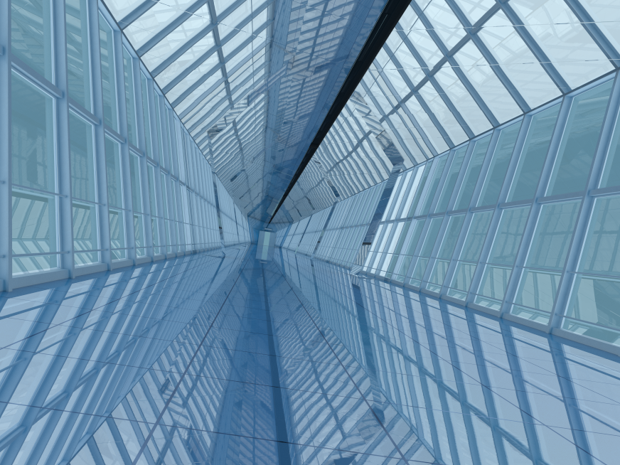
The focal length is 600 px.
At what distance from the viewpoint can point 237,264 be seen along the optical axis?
18831 mm

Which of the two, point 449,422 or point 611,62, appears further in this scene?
point 611,62

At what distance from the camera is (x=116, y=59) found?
38.9 feet

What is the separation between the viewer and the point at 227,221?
41.4 meters

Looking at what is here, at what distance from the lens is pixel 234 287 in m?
10.2

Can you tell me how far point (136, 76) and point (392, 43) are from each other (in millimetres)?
7872

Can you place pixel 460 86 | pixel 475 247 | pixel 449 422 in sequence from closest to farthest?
1. pixel 449 422
2. pixel 460 86
3. pixel 475 247

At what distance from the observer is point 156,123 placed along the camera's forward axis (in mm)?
15815

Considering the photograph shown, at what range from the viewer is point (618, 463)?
10.9 ft

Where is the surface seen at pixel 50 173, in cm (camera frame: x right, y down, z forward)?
(-1052, -226, 2476)

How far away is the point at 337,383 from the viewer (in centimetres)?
413

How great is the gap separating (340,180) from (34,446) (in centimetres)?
2846

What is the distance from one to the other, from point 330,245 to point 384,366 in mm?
36942

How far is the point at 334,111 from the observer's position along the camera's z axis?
13.6 metres

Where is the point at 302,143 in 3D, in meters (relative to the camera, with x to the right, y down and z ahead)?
(-0.21, -2.55, 18.07)

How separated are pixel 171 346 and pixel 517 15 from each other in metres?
5.68

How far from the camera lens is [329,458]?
2.71 m

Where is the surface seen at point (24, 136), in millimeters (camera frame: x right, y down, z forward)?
(-12868, -4116, 26926)

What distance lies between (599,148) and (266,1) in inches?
251

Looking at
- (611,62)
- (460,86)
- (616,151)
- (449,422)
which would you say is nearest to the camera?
(449,422)

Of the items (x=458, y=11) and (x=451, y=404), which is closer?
(x=451, y=404)

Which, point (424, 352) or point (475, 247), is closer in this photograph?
point (424, 352)

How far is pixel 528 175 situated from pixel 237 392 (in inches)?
1290
